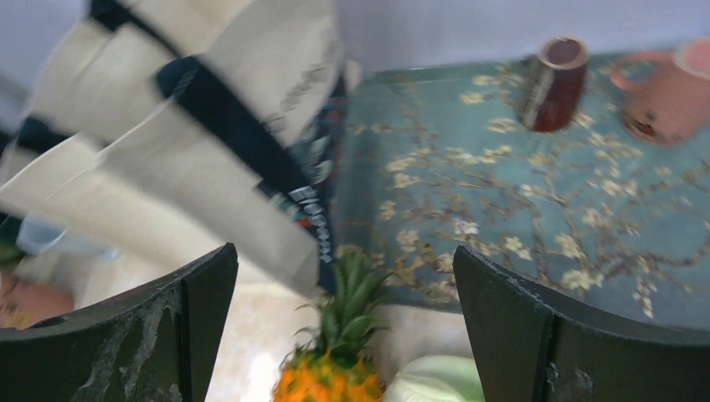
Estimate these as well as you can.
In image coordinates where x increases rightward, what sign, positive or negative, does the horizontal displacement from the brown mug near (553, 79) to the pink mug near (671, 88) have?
positive
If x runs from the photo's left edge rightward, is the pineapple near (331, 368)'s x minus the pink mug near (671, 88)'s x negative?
yes
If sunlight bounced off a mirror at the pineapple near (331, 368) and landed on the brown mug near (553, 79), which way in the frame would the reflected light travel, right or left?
right
